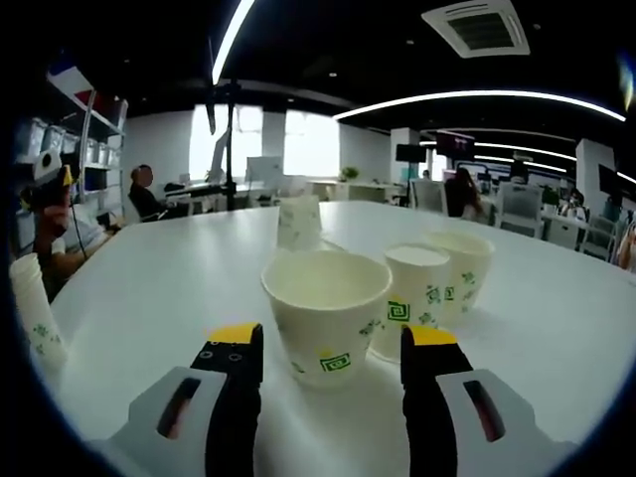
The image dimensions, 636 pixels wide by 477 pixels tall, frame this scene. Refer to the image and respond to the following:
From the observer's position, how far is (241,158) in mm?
4379

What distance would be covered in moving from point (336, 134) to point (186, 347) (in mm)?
6324

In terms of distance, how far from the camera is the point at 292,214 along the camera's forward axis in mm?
395

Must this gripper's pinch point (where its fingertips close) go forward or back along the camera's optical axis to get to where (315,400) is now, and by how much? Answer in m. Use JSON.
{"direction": "back", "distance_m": 0.020}

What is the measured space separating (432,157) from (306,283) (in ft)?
22.859

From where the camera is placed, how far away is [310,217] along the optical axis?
0.427 metres

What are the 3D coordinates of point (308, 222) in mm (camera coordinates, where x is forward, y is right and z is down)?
(415, -38, -20)

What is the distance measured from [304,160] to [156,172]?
12.389 feet

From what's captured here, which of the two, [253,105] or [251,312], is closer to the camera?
[251,312]

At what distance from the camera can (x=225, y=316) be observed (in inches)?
7.51

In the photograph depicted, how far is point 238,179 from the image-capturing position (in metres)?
4.474

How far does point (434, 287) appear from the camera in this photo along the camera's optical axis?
0.416 feet

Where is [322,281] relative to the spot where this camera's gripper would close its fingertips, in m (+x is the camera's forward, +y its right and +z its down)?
(0.014, -0.015, -0.021)

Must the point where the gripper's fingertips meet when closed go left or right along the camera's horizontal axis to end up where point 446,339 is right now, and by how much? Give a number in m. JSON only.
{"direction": "right", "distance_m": 0.047}

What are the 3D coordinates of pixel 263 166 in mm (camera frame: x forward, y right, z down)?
(4569, -1477, -1525)

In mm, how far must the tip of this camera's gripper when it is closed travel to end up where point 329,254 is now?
45

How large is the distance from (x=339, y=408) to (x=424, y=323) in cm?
8.5

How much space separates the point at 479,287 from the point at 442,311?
0.140 ft

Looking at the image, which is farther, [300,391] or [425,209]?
[425,209]

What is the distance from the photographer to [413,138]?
19.079 feet

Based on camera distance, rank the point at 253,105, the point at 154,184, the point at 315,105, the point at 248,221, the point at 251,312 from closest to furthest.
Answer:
1. the point at 251,312
2. the point at 248,221
3. the point at 154,184
4. the point at 253,105
5. the point at 315,105

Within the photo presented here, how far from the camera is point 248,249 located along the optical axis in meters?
0.384

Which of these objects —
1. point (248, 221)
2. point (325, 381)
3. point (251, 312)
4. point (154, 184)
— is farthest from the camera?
point (154, 184)

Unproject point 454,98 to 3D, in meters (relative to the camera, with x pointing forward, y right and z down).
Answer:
(3.320, 2.797, -2.938)

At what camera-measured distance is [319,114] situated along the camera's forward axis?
5.318 m

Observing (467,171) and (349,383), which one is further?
(467,171)

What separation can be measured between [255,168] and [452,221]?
4513mm
